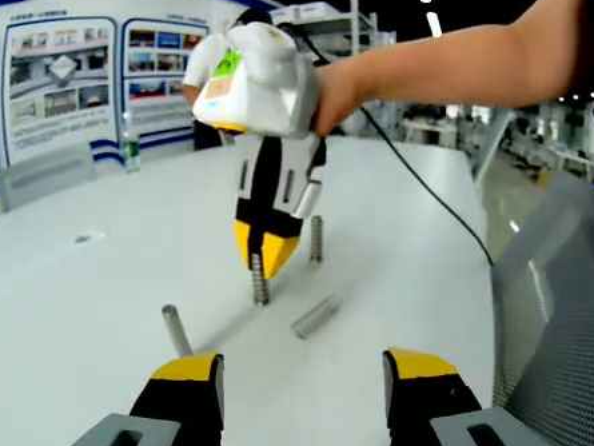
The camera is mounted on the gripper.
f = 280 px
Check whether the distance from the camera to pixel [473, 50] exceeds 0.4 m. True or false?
false
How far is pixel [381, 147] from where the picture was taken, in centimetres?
about 127.5 cm
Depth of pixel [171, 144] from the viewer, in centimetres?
about 223.9 cm
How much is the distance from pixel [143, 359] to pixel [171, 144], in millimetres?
about 2399 mm
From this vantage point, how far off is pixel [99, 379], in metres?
about 0.162 m
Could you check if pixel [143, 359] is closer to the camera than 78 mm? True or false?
false
